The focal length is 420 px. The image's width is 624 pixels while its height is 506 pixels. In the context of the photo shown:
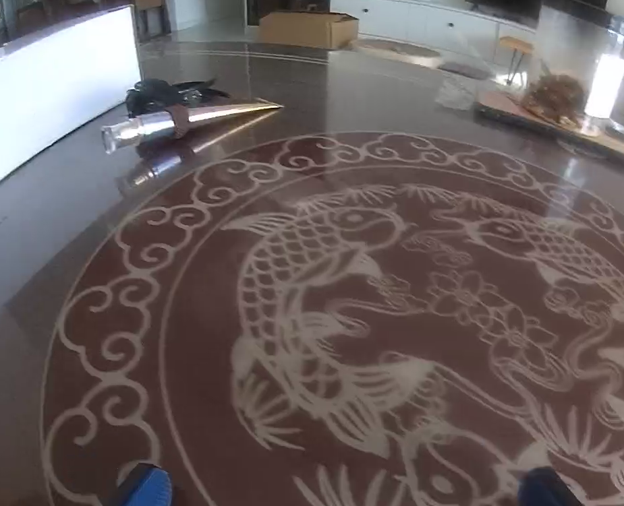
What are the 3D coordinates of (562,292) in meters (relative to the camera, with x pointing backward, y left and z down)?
(-0.169, -0.116, 0.013)

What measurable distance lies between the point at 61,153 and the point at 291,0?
10.707 ft

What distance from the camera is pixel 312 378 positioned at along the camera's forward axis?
0.136 metres

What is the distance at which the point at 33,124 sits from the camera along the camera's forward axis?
29.5 centimetres

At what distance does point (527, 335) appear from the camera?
5.88 inches

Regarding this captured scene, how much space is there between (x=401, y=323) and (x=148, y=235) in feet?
0.432

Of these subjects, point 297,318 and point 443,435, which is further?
point 297,318

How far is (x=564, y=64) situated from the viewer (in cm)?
29.2

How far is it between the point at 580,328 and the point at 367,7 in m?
3.066

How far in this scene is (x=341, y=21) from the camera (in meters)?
2.509

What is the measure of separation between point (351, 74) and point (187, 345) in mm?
355

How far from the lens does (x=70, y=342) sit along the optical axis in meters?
0.151

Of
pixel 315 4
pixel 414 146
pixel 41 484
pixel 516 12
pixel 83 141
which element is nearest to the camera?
pixel 41 484

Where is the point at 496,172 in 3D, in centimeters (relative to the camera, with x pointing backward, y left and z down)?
(-25.2, -11.8, -5.8)

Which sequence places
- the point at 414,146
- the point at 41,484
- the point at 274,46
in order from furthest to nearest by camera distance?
1. the point at 274,46
2. the point at 414,146
3. the point at 41,484

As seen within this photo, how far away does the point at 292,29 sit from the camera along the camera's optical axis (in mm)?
2630

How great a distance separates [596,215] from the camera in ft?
0.729

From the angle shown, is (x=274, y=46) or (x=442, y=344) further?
(x=274, y=46)

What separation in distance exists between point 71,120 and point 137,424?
1.069 feet

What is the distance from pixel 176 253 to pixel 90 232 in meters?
0.064

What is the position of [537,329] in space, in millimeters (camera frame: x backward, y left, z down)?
(-151, -93, 28)

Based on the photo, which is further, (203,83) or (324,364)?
(203,83)

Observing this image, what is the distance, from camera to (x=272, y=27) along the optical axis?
2.700m
